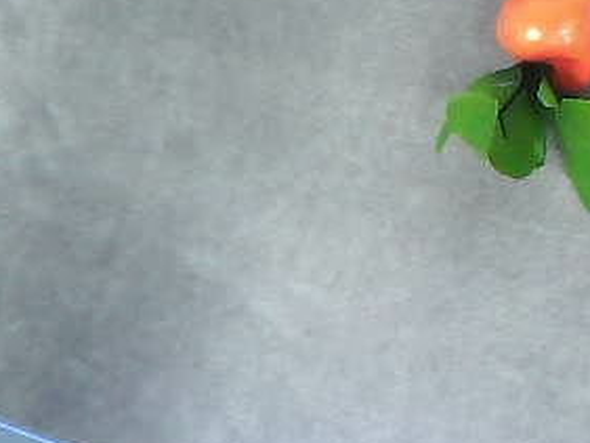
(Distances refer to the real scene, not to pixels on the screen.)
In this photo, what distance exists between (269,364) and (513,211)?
112mm

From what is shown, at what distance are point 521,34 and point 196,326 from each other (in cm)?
17.2

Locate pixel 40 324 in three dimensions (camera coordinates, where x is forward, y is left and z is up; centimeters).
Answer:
(42.1, 10.8, -4.5)

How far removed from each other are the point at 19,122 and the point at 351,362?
0.641 feet

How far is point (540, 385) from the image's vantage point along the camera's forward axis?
32.2cm

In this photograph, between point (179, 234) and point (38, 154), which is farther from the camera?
point (38, 154)

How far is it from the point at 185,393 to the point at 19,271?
10.0cm

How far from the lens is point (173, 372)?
388 mm

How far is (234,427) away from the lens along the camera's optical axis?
371mm

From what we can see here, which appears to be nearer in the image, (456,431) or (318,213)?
(456,431)

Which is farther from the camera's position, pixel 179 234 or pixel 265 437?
pixel 179 234

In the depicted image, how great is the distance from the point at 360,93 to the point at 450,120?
6.4 centimetres

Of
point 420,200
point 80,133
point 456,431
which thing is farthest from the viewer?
point 80,133

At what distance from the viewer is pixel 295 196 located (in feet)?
1.247

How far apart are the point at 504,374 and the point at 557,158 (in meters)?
0.080

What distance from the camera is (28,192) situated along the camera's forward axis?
0.439 metres

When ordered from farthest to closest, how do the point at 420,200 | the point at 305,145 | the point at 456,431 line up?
1. the point at 305,145
2. the point at 420,200
3. the point at 456,431

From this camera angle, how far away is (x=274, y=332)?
37.2 cm

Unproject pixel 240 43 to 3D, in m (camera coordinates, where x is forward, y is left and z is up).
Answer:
(0.405, 0.022, 0.073)

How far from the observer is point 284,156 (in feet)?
1.265

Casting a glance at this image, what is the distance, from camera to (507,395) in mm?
326

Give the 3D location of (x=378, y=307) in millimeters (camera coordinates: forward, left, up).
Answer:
(355, -31, -32)

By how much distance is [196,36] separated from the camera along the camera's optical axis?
41.6 centimetres
